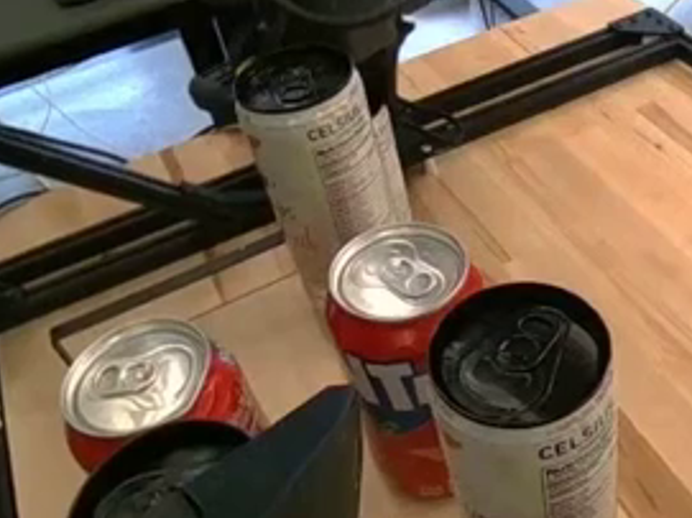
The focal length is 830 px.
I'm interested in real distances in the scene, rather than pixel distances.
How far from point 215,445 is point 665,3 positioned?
2.820m

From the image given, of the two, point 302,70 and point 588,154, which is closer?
point 302,70

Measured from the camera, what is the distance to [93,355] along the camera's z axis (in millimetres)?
326

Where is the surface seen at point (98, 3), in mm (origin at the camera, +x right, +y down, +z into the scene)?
(-300, -317, 1097)

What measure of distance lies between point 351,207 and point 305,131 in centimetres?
4.6

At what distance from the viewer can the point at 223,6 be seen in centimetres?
49.4

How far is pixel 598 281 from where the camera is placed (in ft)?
2.152

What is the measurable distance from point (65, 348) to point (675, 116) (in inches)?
23.79

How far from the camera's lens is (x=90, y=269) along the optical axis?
788 mm

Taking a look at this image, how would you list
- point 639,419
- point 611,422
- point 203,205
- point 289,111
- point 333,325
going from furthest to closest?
point 203,205, point 639,419, point 289,111, point 333,325, point 611,422

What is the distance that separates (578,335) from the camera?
23.8 centimetres

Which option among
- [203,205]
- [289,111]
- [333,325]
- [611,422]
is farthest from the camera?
[203,205]

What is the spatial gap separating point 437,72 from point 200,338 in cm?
67.7

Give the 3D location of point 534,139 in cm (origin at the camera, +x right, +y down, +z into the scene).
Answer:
(19.1, -12.1, 81.8)

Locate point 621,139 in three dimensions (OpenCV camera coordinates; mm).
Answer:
(272, -119, 787)

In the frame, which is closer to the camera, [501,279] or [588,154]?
[501,279]

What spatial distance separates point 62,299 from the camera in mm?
773

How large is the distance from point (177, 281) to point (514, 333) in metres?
0.557

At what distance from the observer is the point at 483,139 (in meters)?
0.836

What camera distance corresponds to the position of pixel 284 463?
0.270ft

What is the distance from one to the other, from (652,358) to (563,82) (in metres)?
0.378

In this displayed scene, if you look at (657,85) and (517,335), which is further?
(657,85)

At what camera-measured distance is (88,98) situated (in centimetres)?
284.3
